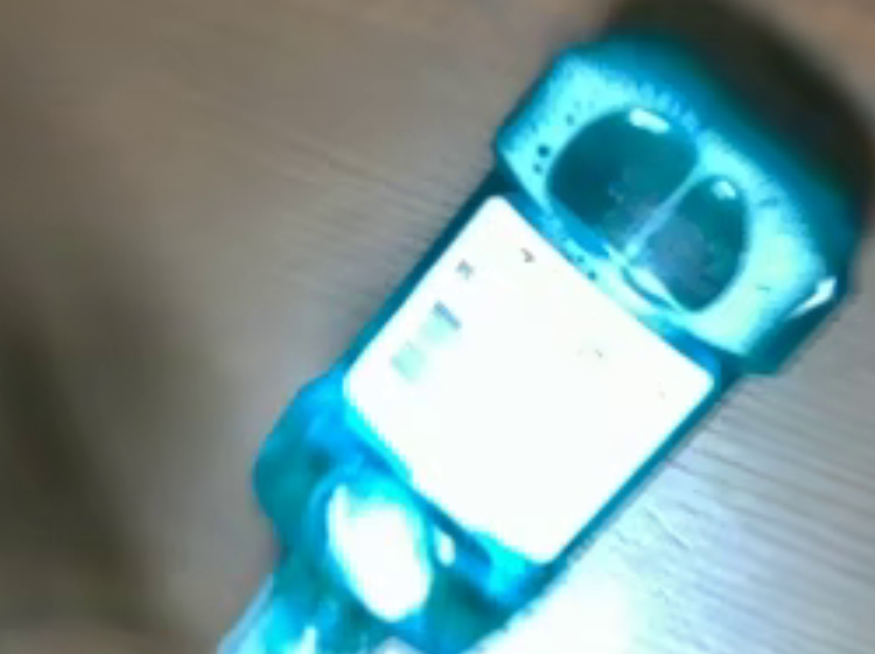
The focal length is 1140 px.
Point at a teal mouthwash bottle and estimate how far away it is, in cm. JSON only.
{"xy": [624, 281], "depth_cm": 21.8}
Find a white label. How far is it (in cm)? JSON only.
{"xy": [523, 393], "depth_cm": 22.7}
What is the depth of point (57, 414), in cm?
30.1
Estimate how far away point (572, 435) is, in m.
0.23
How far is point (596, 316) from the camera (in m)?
0.22
